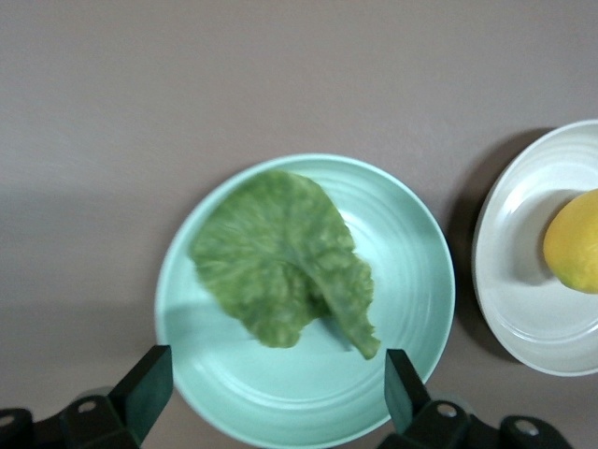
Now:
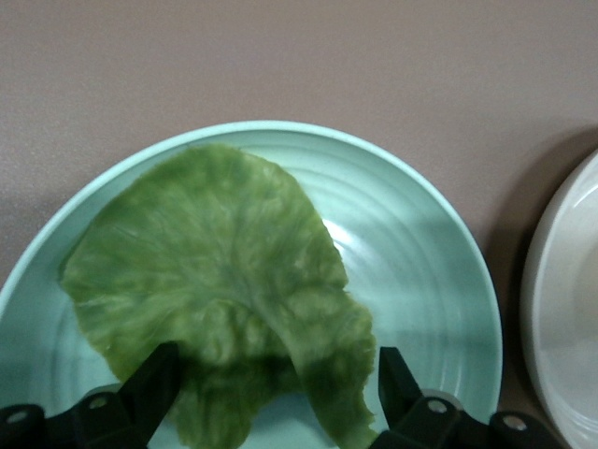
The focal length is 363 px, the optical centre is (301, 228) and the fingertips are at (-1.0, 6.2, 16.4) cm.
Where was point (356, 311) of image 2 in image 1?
[361, 265]
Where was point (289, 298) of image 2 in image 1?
[319, 259]
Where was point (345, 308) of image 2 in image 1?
[354, 263]
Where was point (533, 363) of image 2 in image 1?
[477, 292]
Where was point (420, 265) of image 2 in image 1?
[401, 234]
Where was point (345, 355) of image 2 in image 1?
[355, 292]
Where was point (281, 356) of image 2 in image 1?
[316, 293]
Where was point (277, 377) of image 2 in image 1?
[315, 306]
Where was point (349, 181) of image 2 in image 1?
[354, 184]
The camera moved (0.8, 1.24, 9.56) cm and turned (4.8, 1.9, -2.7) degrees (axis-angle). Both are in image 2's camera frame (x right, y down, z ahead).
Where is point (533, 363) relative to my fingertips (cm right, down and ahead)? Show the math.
Same point in image 1: (477, 292)
Lens distortion: small
Without the rotation = (477, 292) rotated by (-4.8, -1.9, 2.7) degrees = (462, 331)
Disparity in x = 462 - 533 = -71 px
Pixels from centre = 462 - 301 = 161 px
Depth = (focal length * move right - pixels from centre * move ahead) / disparity = (363 * 0.8 - 161 * 9.56) / (-71) = (290.4 - 1539.16) / (-71) = -1248.76 / (-71) = 17.6 cm
Right of the camera ~ 11.4 cm
Down from the camera ~ 6.6 cm
From the fingertips = (right, down, depth) - fingertips = (11.4, 6.6, 17.6) - (-1.0, 6.2, 16.4) = (12.4, 0.4, 1.2) cm
Between the fingers? no
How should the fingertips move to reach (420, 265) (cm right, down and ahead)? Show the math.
Same point in image 1: (401, 234)
Lens distortion: small
Without the rotation = (401, 234) rotated by (-4.8, -1.9, 2.7) degrees = (388, 269)
Disparity in x = 388 - 420 = -32 px
Pixels from centre = 388 - 301 = 87 px
Depth = (focal length * move right - pixels from centre * move ahead) / disparity = (363 * 0.8 - 87 * 9.56) / (-32) = (290.4 - 831.72) / (-32) = -541.32 / (-32) = 16.9 cm
Right of the camera = (x - centre x) * depth / focal length = (420 - 301) * 16.9 / 363 = 5.5 cm
Down from the camera = (y - centre y) * depth / focal length = (265 - 228) * 16.9 / 363 = 1.7 cm
From the fingertips = (right, down, depth) - fingertips = (5.5, 1.7, 16.9) - (-1.0, 6.2, 16.4) = (6.5, -4.5, 0.5) cm
Between the fingers? no
